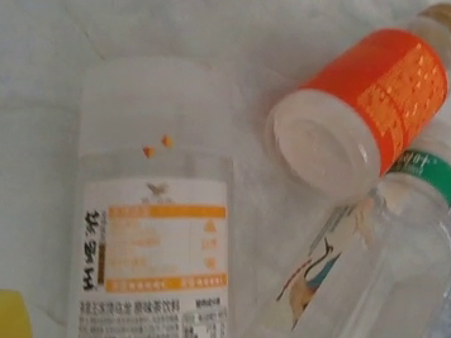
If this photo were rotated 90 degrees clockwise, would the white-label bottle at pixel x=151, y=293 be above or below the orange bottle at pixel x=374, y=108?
above
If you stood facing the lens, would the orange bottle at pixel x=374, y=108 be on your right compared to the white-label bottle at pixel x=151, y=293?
no
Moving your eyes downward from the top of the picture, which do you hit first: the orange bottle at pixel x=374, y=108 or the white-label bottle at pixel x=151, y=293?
the orange bottle
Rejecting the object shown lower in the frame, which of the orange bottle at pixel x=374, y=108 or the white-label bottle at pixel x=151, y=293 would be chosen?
the orange bottle
